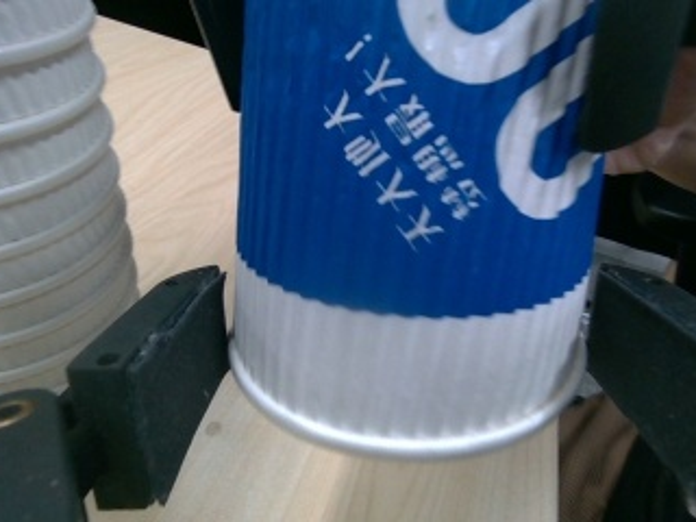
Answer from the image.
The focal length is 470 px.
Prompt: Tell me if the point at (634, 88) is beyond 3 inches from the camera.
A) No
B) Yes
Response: A)

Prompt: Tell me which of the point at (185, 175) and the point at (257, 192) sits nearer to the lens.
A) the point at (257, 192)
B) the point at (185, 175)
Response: A)

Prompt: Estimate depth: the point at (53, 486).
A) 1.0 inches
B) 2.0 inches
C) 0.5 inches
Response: B)

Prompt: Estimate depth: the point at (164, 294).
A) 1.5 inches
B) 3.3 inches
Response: B)

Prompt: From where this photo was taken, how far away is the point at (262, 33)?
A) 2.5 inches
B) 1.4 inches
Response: A)

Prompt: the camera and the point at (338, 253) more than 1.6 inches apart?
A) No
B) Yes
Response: B)

